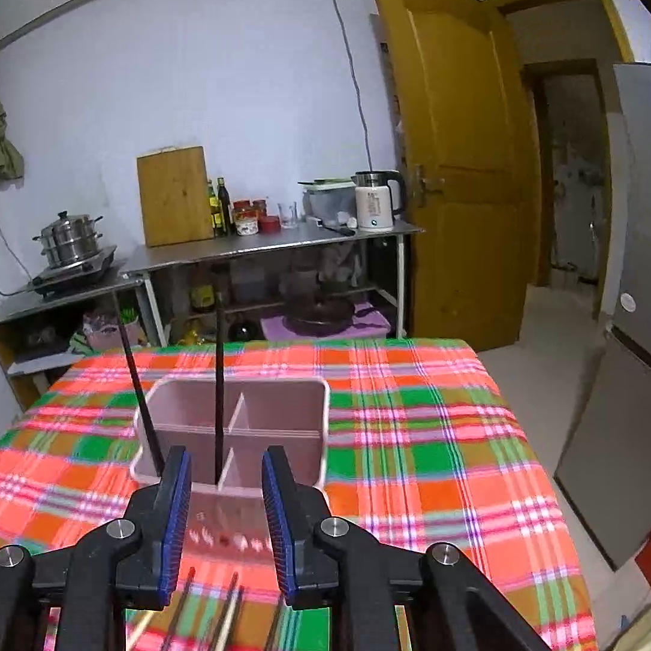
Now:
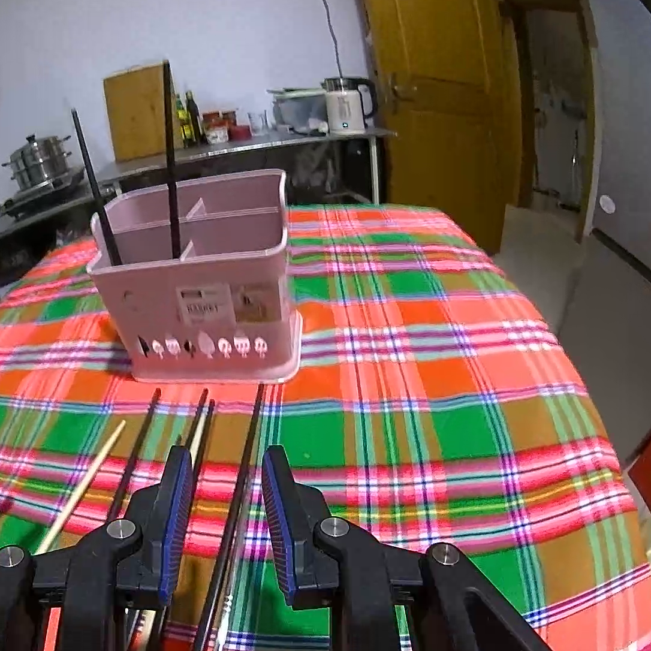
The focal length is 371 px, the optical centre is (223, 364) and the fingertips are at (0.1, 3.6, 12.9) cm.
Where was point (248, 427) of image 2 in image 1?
[273, 618]
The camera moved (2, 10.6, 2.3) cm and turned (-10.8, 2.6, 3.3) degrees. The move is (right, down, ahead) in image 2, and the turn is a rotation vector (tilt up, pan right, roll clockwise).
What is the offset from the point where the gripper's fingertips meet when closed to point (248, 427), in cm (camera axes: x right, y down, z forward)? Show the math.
In image 1: (273, 618)
Lens distortion: too large to triangulate
Depth ≈ 25.9 cm
Right of the camera = (x - centre x) · depth / focal length = (248 - 223) · 25.9 / 371 = 1.7 cm
Down from the camera = (y - centre y) · depth / focal length = (427 - 364) · 25.9 / 371 = 4.4 cm
Offset = (right, down, depth) - fingertips = (1.7, 4.4, 25.9) - (0.1, 3.6, 12.9) = (1.6, 0.8, 13.0) cm
Between the fingers? no
